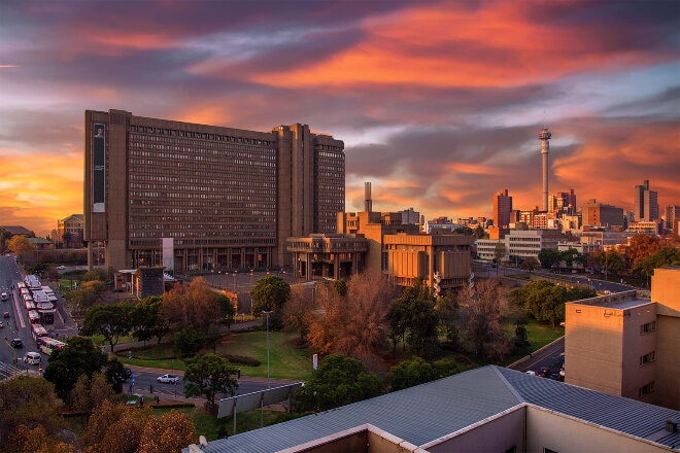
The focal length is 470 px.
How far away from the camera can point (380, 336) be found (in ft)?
168

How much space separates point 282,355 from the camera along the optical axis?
55.2m

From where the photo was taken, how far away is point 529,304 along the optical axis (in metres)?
72.6

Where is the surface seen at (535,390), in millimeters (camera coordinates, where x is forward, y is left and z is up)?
(24203, -9955, -8379)

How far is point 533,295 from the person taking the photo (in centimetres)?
7238

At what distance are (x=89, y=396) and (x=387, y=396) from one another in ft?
83.2

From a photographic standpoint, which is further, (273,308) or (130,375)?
(273,308)

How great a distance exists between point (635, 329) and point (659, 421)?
45.3ft

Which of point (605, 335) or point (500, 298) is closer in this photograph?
point (605, 335)

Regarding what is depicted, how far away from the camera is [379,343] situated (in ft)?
179

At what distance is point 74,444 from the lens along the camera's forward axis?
31.3 metres

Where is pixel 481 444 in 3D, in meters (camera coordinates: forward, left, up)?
(19.48, -5.81, -8.94)

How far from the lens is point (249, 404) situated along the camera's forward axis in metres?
28.8

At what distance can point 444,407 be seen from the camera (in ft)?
73.3

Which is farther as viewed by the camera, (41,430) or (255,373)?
(255,373)

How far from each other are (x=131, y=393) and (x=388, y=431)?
31.4m

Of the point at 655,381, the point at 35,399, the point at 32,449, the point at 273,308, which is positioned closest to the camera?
the point at 32,449

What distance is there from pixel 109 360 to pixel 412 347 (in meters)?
32.0

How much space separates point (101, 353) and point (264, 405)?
21.8m

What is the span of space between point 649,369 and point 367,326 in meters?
24.6

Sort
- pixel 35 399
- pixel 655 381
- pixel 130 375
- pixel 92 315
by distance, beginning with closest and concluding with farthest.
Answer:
pixel 35 399
pixel 655 381
pixel 130 375
pixel 92 315

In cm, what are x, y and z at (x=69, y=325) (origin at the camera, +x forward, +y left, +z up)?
(7388, 4209, -1547)

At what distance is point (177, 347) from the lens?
179 feet
